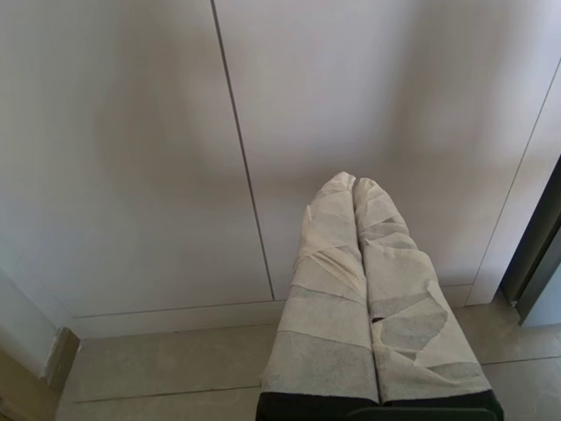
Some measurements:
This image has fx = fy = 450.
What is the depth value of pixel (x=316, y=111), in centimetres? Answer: 62.2 centimetres.
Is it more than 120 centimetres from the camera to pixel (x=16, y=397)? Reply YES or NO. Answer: NO.
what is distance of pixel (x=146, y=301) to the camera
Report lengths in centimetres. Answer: 95.9 centimetres.
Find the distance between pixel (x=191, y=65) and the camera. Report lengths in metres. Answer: 0.563 metres.
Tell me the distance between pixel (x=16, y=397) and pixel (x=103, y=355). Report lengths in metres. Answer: 0.208 metres.
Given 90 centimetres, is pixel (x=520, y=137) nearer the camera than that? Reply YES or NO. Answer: YES.
